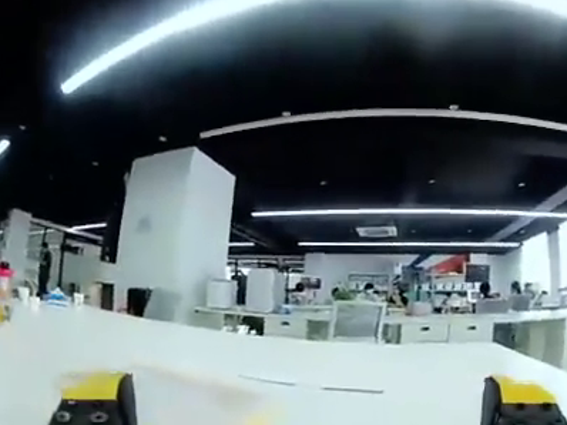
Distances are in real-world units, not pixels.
**Question:** Measure the spot at pixel (193, 133) to the spot at pixel (241, 224), straight line.
**Answer:** 2.60 metres.

**Question:** Tell me how far into the scene the spot at pixel (193, 133) sits, measured from the camera.
**Answer:** 3.34 metres.

**Question:** Tell me how far into the scene the spot at pixel (513, 119) sits, measured from the camera.
**Answer:** 2.32 metres.

**Question:** Roughly how far is the spot at pixel (513, 119) from the spot at pixel (331, 398) in the actual scene?
**Answer:** 3.23 metres.

**Question:** Estimate the true distance between the spot at pixel (409, 174) and the spot at pixel (126, 223).
**Answer:** 3.80 metres.

